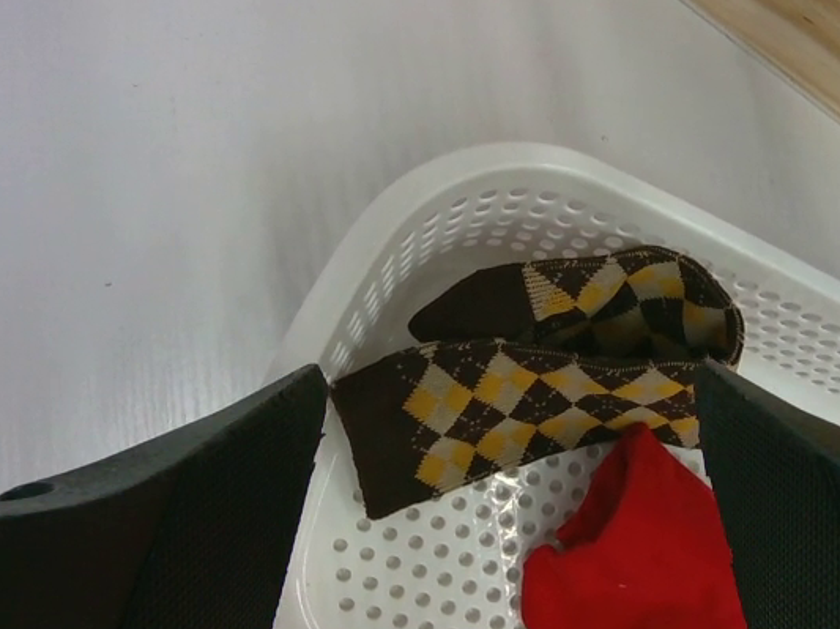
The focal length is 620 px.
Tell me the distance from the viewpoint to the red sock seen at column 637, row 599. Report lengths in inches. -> I'd estimate 10.0 inches.
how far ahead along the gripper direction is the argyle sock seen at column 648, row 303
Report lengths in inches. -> Approximately 3.7 inches.
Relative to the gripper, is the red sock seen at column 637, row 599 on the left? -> no
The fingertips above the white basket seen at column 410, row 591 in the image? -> Yes.
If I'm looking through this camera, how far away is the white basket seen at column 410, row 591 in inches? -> The camera is 10.4 inches from the white basket.
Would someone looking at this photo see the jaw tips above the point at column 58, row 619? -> Yes.
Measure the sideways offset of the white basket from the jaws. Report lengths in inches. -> That's 1.6 inches to the left.
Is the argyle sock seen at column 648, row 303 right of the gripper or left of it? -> Going by the photo, right.
